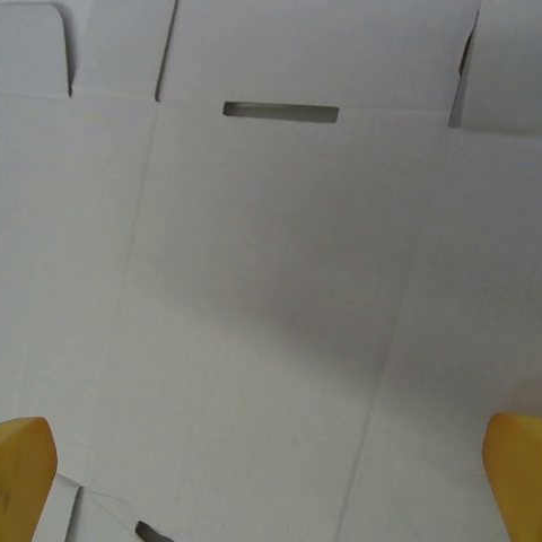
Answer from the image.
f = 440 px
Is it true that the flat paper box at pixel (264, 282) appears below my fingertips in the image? No.
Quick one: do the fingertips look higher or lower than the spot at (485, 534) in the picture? Higher.
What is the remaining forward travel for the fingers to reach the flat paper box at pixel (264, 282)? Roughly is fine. Approx. 0.05 metres.
